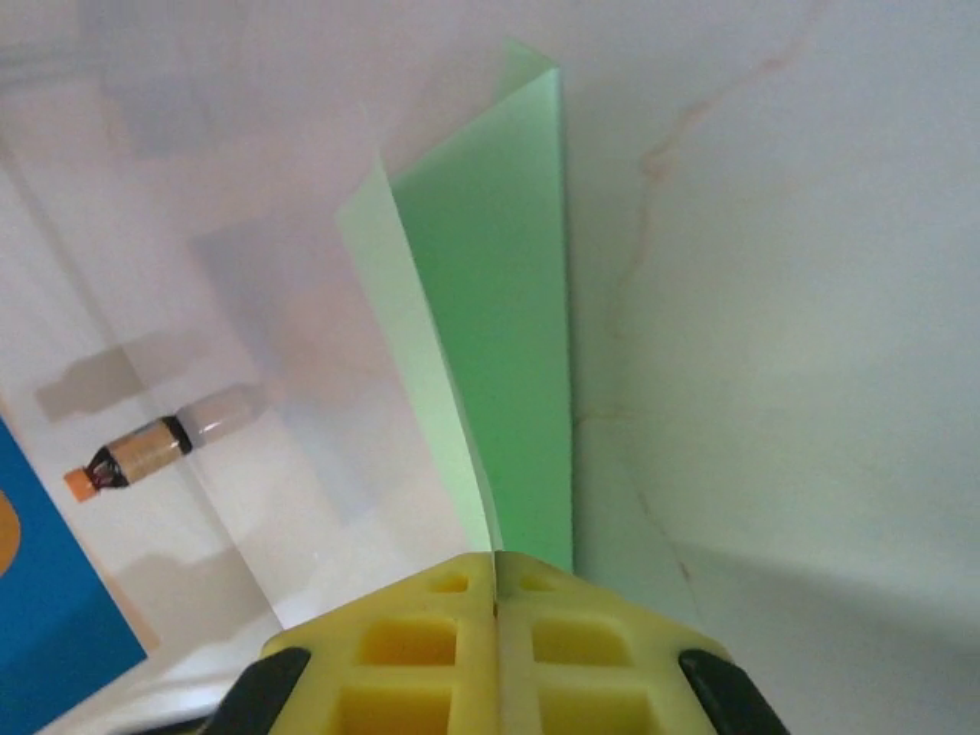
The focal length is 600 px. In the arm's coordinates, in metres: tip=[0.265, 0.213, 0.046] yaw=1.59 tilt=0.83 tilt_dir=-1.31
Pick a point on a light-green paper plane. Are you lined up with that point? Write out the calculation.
Light-green paper plane: pixel (506, 307)
Going straight down, the gripper lands at: (633, 469)
Offset right in the image ≈ -0.033 m
Offset up in the image ≈ 0.022 m
Image right, in the arm's axes = (cos(yaw), sin(yaw)) = (cos(1.59), sin(1.59)) = (-0.019, 1.000)
Image up, in the arm's axes = (-sin(yaw), cos(yaw)) = (-1.000, -0.019)
Move = offset right * image right + offset up * image up = -0.033 * (-0.019, 1.000) + 0.022 * (-1.000, -0.019) = (-0.021, -0.033) m
New position = tip + move = (0.265, 0.213) + (-0.021, -0.033) = (0.244, 0.180) m
Length of the move = sqrt((-0.021)^2 + (-0.033)^2) = 0.039 m
Lined up (within 0.02 m)? 0.039 >= 0.02, so no
